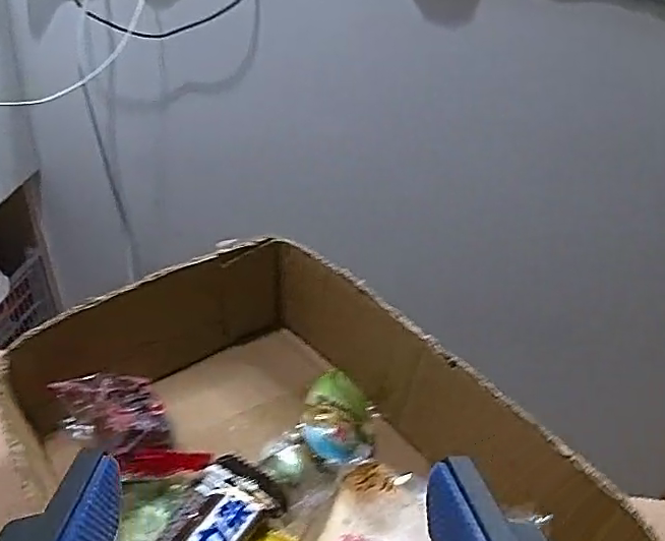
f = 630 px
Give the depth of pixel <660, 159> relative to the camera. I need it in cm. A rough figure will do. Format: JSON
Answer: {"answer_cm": 56}
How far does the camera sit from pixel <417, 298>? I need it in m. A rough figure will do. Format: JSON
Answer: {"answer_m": 0.73}
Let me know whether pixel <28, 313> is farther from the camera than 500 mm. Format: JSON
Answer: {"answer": true}
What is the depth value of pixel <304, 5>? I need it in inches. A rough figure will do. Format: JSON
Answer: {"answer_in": 22}
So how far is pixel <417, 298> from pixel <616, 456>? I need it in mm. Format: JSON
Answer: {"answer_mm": 388}
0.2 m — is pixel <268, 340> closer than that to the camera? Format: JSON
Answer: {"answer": false}
